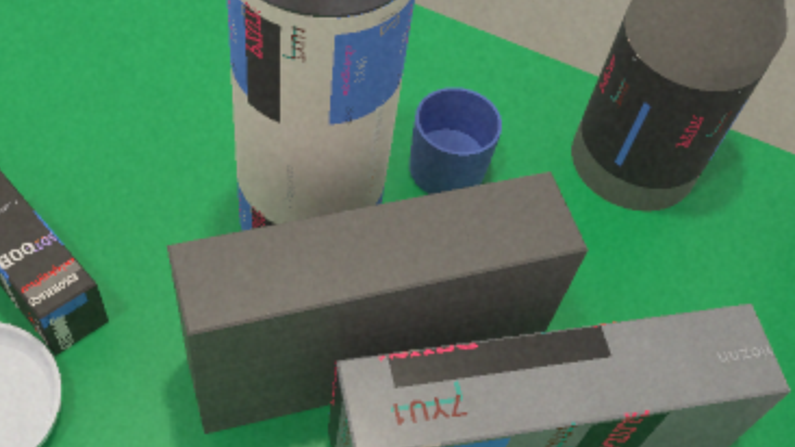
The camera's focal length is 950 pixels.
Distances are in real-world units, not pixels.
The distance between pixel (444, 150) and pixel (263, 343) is 119 millimetres.
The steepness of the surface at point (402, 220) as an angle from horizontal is 0°.
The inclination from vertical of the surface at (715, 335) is 90°.
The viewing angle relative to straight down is 36°.
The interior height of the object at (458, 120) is 22 millimetres.
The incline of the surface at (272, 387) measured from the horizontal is 90°.
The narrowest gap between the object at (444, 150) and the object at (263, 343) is 42 millimetres.
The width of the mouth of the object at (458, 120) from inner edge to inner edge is 31 millimetres.
